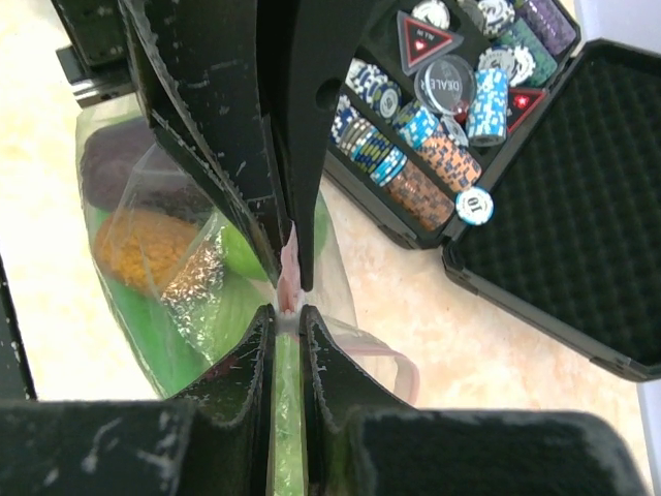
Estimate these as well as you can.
Prompt: What's the camera depth reading for the surface at (241, 160) (millimetres)?
Response: ~110 millimetres

Prompt: Could you estimate how far the surface at (228, 370) is from the camera (millimetres)?
Response: ~88 millimetres

Prompt: Can you see whether the surface at (469, 313) or the surface at (155, 460) is farther from the camera?
Response: the surface at (469, 313)

Prompt: Give an estimate of the distance between the surface at (228, 370) and the surface at (240, 105). (Unit: millimetres)
Response: ~57 millimetres

Prompt: what is distance of the surface at (240, 105) to the camera
(Unit: millimetres)
Response: ~98 millimetres

